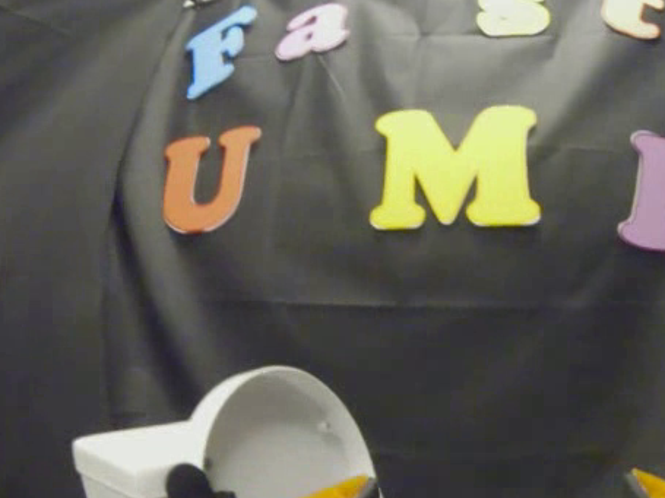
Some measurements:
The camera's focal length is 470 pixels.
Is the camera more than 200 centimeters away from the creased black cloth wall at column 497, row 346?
nope
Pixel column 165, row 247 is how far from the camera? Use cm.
132.0 centimeters
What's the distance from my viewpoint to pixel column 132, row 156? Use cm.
141.5 centimeters
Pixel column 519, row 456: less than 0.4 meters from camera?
nope
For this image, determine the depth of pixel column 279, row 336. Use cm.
116.8 centimeters
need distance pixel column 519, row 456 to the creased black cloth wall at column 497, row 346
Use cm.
31.0 centimeters
